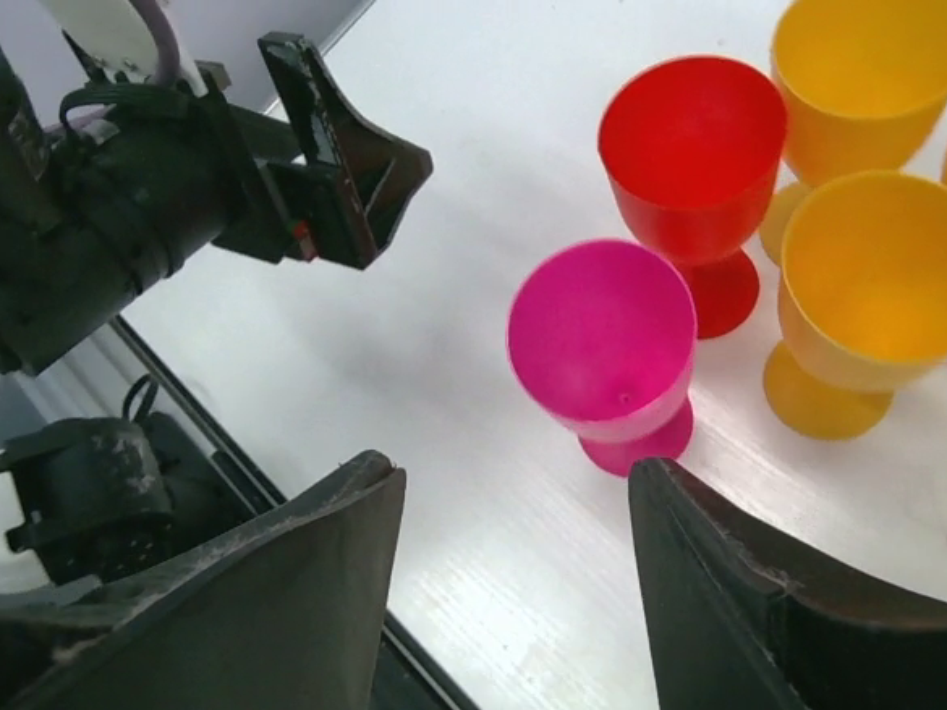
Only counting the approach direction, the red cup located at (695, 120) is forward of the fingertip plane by 24.1cm.
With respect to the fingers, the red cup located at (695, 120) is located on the right.
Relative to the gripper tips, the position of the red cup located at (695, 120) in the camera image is higher.
